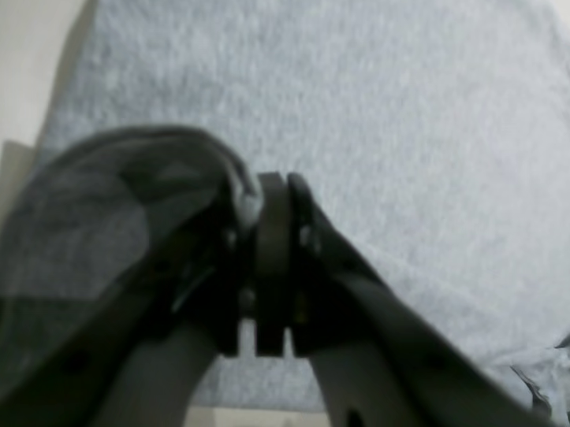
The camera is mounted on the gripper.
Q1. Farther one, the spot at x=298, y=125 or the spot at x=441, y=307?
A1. the spot at x=441, y=307

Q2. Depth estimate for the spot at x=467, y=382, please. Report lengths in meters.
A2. roughly 0.061 meters

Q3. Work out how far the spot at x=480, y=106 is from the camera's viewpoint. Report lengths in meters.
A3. roughly 0.307 meters

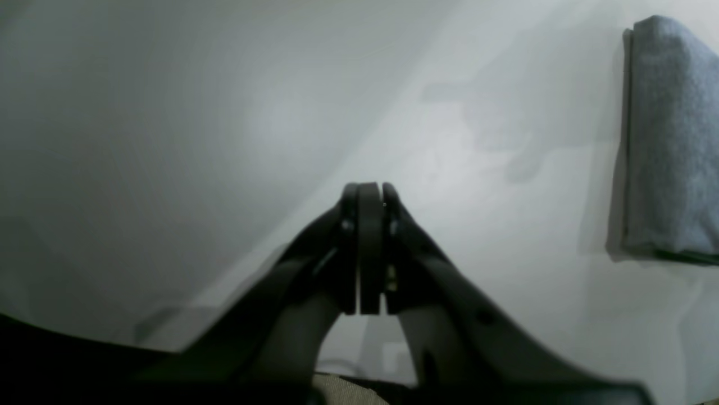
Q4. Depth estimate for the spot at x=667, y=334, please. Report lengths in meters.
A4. roughly 0.209 meters

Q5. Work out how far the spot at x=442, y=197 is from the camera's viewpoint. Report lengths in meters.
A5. roughly 0.210 meters

